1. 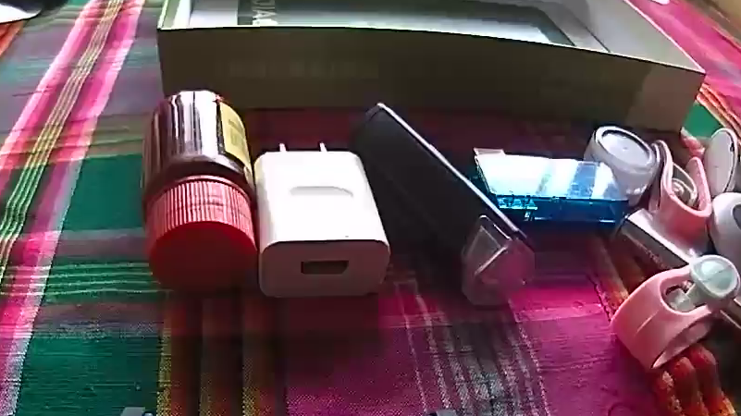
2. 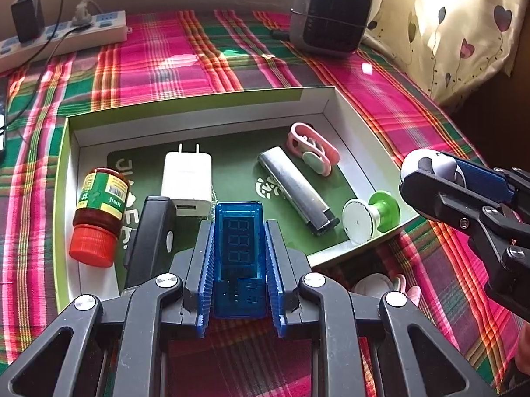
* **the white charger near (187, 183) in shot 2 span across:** 32 millimeters.
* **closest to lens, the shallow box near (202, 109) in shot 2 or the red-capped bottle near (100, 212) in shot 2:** The red-capped bottle.
